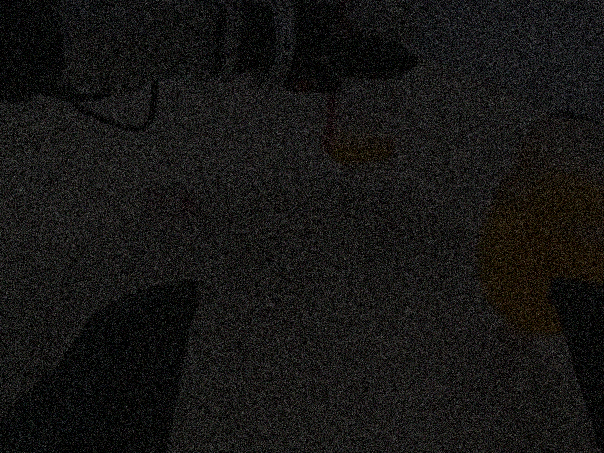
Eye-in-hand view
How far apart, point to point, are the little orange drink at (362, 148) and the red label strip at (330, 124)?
Estimated: 37 mm.
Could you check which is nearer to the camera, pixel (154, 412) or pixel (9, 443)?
Pixel (9, 443) is closer.
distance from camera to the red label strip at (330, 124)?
It's roughly 418 mm from the lens.
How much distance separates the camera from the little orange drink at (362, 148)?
Approximately 436 mm.
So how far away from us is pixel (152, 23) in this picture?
Approximately 302 mm.
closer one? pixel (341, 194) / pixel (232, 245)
Pretty sure it's pixel (232, 245).
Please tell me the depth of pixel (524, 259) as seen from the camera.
Pixel (524, 259) sits about 215 mm away.
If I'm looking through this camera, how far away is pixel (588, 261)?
Looks like 203 mm.
